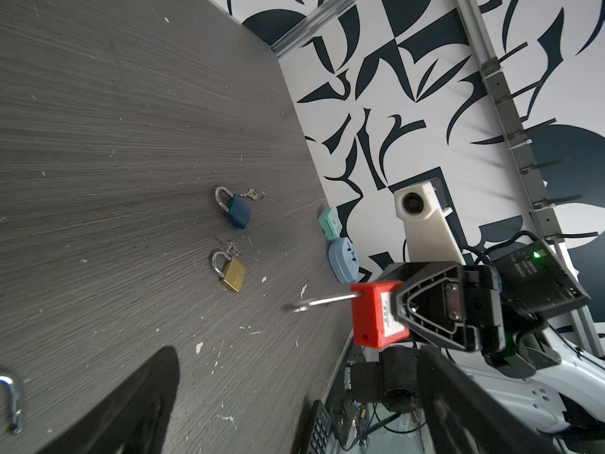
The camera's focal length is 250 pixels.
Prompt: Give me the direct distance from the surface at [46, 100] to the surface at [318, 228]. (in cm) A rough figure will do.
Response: 49 centimetres

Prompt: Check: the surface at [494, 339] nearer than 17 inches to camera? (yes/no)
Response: Yes

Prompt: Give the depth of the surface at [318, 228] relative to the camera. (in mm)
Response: 614 millimetres

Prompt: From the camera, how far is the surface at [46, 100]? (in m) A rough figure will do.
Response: 0.21 metres

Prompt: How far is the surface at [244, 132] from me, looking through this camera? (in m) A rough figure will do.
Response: 0.46 metres

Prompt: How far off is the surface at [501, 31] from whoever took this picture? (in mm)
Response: 554 millimetres

